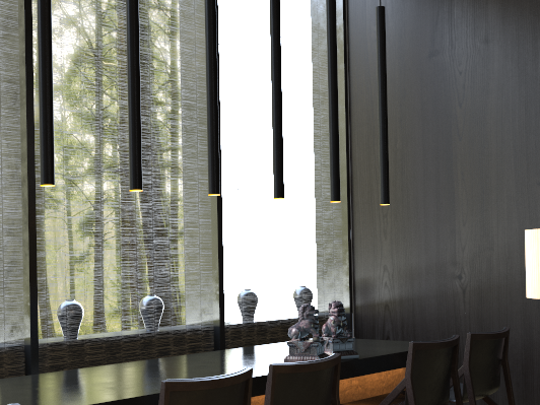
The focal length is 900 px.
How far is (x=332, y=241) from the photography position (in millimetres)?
7428

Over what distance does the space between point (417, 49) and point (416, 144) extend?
0.74 m

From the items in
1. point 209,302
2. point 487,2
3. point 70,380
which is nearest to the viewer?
point 70,380

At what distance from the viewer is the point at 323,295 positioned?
7473 millimetres

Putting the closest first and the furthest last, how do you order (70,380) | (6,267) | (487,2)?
(70,380)
(6,267)
(487,2)

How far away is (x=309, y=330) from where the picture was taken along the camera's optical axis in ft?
15.3

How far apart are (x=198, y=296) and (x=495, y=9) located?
2.99m

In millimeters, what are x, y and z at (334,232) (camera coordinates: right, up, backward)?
(534, -253, -7417)

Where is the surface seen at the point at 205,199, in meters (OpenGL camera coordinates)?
(-0.45, 0.02, -6.30)

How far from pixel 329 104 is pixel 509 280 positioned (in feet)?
6.80

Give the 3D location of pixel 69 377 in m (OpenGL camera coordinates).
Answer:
(-0.97, -0.84, -4.33)

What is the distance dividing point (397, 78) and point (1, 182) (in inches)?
132

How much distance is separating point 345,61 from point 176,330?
278 cm

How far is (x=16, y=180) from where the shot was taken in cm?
513

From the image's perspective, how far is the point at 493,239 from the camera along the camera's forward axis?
256 inches

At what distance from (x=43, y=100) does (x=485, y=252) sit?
379 cm

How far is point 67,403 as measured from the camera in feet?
11.5

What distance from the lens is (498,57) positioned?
21.4ft

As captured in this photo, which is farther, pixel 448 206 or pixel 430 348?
pixel 448 206

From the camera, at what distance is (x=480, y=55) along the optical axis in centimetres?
663

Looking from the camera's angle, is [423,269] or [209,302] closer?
[209,302]

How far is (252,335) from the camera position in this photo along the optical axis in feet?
21.3

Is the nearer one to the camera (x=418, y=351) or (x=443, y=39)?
(x=418, y=351)
